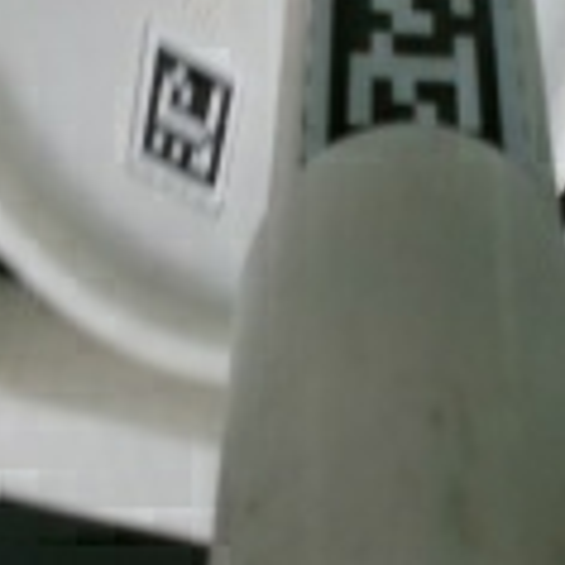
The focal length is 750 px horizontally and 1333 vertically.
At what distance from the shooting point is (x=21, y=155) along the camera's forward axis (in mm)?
207

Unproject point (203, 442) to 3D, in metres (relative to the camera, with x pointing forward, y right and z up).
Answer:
(0.215, -0.022, -0.025)

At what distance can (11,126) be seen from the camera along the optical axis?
0.674 feet

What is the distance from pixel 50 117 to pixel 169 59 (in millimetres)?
33

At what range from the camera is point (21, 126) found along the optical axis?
0.207 meters

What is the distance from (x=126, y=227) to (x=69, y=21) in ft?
0.114

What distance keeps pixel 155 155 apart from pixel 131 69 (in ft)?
0.049

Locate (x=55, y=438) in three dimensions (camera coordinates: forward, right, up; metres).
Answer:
(0.217, -0.063, -0.024)

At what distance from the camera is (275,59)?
0.662 ft

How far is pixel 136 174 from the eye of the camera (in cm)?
21.4

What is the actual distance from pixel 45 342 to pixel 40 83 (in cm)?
4.1

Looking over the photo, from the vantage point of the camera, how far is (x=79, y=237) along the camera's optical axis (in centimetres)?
21.3

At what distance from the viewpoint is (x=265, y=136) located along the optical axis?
209 mm

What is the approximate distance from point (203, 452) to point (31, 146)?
2.56 inches

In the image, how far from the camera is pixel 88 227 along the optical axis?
0.703 feet

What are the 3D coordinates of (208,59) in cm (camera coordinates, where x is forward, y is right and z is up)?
(20.2, -1.9, 3.3)

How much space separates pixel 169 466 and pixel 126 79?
0.062 meters

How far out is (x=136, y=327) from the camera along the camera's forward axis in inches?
8.40
